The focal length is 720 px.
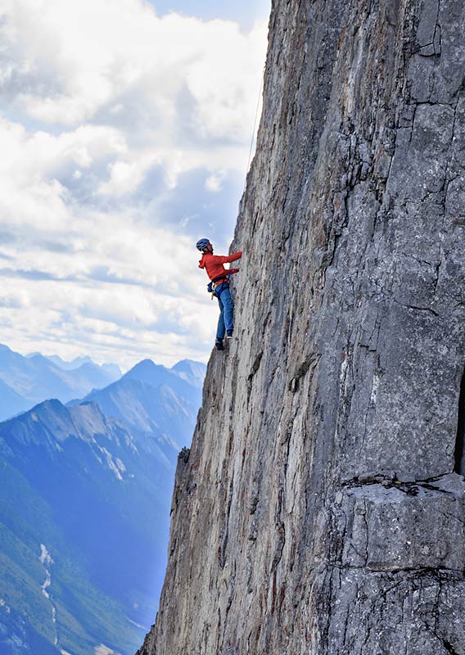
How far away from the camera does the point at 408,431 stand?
1174cm

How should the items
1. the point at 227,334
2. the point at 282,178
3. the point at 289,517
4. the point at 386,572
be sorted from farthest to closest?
1. the point at 227,334
2. the point at 282,178
3. the point at 289,517
4. the point at 386,572

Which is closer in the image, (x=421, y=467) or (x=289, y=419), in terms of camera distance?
(x=421, y=467)

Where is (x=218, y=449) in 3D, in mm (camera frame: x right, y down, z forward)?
(-468, 3969, 23500)

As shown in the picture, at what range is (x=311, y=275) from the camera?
13.7 m

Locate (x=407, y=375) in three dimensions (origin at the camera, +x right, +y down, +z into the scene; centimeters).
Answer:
(290, 79, 1194)

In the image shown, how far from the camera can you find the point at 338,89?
1455 cm

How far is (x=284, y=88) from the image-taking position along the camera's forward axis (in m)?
19.0

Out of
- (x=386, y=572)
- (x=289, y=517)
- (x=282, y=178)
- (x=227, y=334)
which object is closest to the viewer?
(x=386, y=572)

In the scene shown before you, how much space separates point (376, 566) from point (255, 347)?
815cm

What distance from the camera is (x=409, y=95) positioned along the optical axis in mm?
12539

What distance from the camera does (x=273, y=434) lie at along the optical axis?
50.6ft

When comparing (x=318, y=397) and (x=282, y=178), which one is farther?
(x=282, y=178)

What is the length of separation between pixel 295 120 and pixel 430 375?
798 centimetres

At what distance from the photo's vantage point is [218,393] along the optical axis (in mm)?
25031

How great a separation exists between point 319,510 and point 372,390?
7.20ft

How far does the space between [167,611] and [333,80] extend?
21.8 meters

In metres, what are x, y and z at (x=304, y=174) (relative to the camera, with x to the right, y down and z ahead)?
(1.61, -3.40, 16.03)

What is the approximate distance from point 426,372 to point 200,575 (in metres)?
13.8

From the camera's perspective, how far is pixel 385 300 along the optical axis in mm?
12180

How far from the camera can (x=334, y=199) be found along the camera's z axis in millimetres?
13242

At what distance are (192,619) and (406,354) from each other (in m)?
15.0

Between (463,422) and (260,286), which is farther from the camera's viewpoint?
(260,286)
